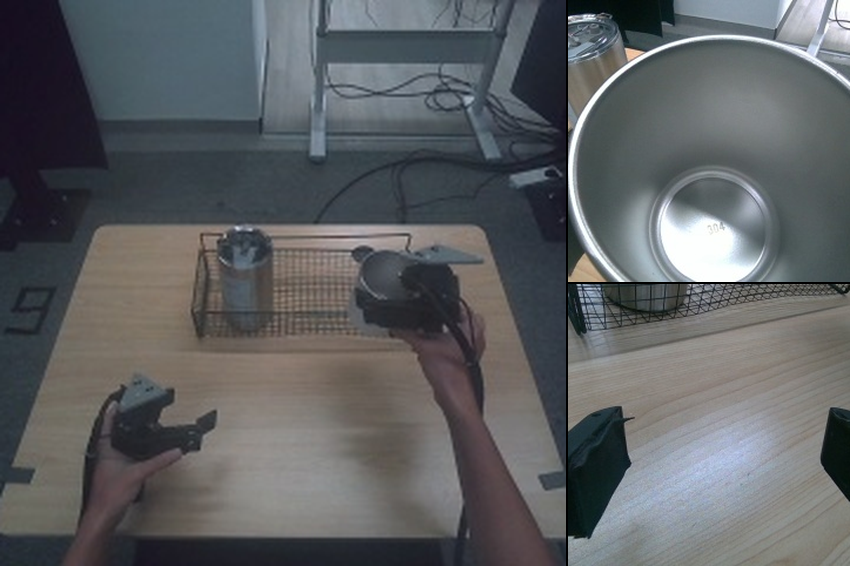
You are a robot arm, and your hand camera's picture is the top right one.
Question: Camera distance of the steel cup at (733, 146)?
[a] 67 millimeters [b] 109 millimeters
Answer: [b] 109 millimeters

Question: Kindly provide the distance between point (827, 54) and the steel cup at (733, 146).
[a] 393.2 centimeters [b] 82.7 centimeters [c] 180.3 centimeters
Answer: [c] 180.3 centimeters

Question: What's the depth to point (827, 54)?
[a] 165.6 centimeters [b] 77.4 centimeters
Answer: [a] 165.6 centimeters

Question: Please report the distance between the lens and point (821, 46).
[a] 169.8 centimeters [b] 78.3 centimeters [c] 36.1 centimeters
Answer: [a] 169.8 centimeters

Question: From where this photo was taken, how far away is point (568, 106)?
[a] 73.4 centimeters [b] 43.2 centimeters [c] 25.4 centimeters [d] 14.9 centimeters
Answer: [c] 25.4 centimeters

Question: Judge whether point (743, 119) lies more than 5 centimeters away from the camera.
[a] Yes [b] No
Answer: [a] Yes

